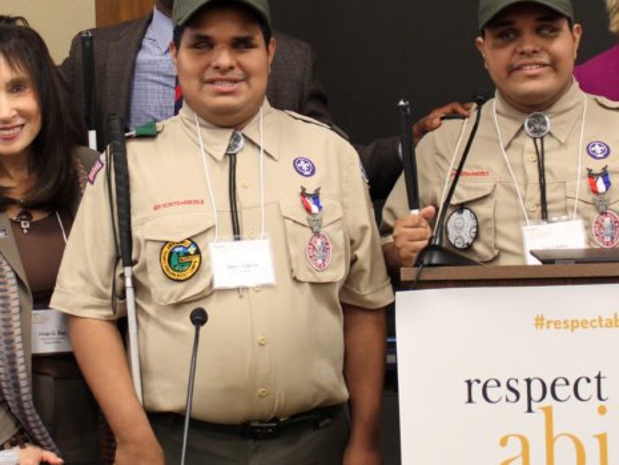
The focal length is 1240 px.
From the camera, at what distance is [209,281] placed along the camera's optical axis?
8.00 ft

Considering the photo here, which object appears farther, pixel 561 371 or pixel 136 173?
pixel 136 173

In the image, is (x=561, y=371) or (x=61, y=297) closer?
(x=561, y=371)

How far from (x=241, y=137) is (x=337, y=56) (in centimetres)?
157

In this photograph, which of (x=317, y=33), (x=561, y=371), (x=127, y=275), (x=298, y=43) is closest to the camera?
(x=561, y=371)

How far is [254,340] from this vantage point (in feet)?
7.99

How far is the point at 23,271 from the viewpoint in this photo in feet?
8.43

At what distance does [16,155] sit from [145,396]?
0.63 m

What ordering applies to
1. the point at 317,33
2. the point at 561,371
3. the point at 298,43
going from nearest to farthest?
the point at 561,371
the point at 298,43
the point at 317,33

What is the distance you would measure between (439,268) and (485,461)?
318 millimetres

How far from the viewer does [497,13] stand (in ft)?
8.98

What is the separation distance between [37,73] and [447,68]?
1.74 m

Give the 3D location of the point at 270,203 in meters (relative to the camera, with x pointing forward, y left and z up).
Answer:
(2.52, 0.08, 0.06)

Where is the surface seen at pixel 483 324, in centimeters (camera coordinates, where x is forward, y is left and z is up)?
(205, -28, -15)

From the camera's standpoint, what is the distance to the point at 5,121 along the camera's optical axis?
8.57 feet

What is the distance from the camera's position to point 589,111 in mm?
2796

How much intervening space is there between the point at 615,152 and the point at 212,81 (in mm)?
883

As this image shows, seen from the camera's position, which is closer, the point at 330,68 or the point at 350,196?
the point at 350,196

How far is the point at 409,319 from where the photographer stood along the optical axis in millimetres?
2050

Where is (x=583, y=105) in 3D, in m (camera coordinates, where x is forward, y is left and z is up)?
(2.81, -0.61, 0.28)

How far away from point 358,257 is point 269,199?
9.0 inches

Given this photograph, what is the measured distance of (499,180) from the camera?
9.01ft

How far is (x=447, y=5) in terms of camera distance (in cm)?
402
